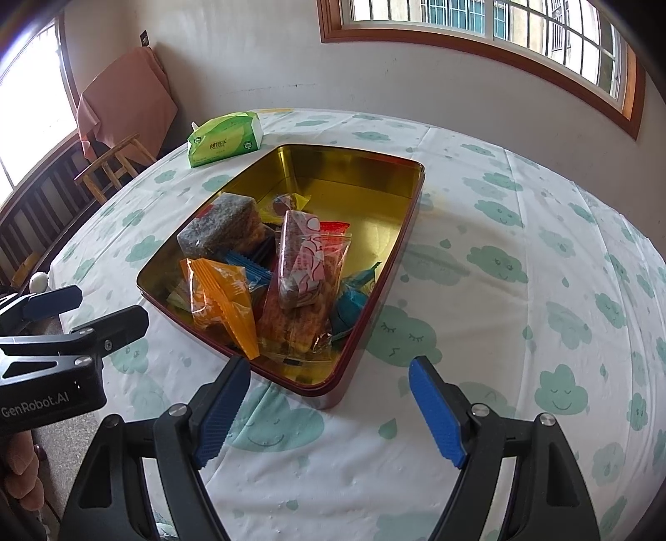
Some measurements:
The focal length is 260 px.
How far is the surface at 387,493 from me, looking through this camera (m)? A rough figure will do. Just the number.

0.11

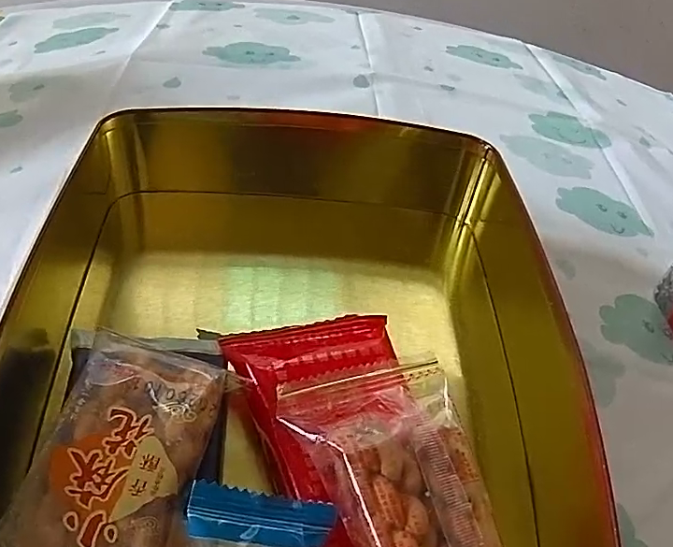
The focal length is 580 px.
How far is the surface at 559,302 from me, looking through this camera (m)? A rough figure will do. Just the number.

0.19

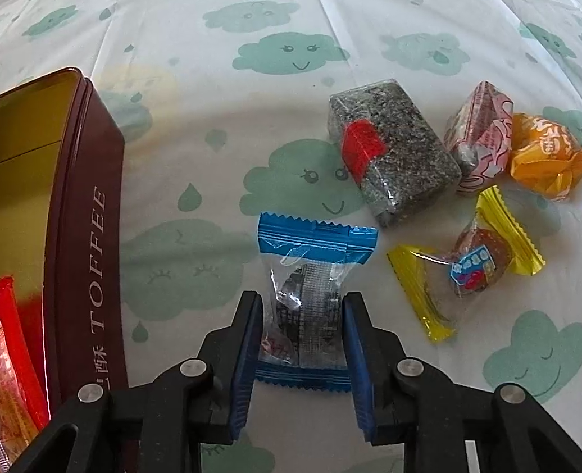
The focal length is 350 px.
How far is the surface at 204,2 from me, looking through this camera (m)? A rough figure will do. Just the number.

0.22

